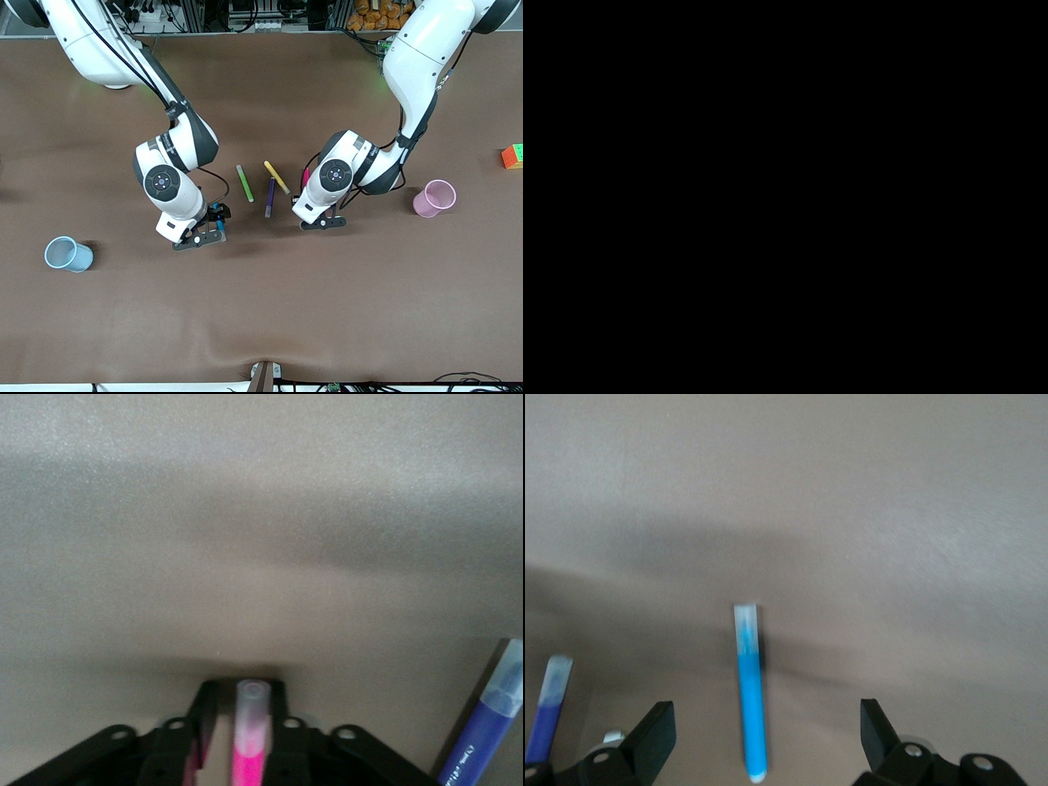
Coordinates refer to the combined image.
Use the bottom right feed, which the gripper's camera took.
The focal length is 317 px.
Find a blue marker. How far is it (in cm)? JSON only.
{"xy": [752, 712], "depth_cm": 22.0}
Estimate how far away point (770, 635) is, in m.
0.23
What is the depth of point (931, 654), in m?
0.22
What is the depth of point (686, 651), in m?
0.23
